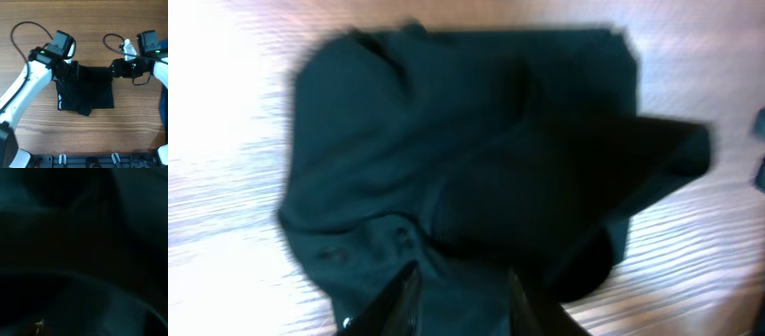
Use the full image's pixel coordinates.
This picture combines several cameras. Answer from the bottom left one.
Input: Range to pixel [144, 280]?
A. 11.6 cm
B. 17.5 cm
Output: B
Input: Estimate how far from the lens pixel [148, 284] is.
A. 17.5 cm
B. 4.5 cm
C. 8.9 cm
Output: A
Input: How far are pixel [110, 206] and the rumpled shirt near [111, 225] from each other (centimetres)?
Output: 1.5 cm
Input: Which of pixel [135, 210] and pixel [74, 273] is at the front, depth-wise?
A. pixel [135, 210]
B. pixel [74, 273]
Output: B
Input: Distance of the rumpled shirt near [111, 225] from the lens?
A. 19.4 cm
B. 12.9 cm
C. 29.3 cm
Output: A
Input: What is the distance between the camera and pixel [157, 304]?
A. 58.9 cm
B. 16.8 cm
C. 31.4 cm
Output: B
